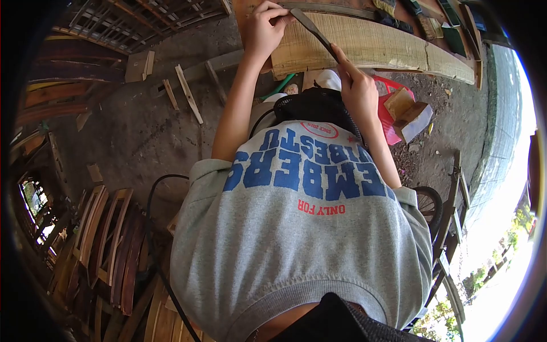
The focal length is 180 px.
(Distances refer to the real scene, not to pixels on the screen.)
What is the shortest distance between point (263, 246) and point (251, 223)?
0.98 inches

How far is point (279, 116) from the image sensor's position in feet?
1.098

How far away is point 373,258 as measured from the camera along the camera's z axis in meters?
0.151

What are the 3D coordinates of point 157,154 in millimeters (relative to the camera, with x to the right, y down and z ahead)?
(-1090, -175, 1334)

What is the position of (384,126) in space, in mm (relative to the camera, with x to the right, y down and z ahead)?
(568, -248, 762)

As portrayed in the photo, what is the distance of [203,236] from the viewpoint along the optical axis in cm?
17.2

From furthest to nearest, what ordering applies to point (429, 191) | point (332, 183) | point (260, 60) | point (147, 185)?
1. point (147, 185)
2. point (429, 191)
3. point (260, 60)
4. point (332, 183)

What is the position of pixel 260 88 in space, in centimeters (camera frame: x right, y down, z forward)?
(-11.1, -59.2, 111.3)

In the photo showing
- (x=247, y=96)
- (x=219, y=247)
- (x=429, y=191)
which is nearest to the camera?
(x=219, y=247)

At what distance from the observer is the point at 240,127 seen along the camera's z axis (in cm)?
30.2

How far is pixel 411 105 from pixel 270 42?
2.777ft

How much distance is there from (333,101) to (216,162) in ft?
0.808

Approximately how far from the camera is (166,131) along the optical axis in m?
1.245

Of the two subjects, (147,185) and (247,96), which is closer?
(247,96)

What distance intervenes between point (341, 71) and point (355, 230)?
254 mm

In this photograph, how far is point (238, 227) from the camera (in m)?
0.164

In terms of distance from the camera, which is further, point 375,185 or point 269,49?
point 269,49

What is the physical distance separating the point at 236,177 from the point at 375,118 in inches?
9.68

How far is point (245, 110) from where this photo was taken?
0.295 m

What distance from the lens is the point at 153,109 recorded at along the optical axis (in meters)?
1.145

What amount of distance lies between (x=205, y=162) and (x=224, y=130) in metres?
0.067

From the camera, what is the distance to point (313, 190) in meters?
0.207

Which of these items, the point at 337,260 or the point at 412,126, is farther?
the point at 412,126
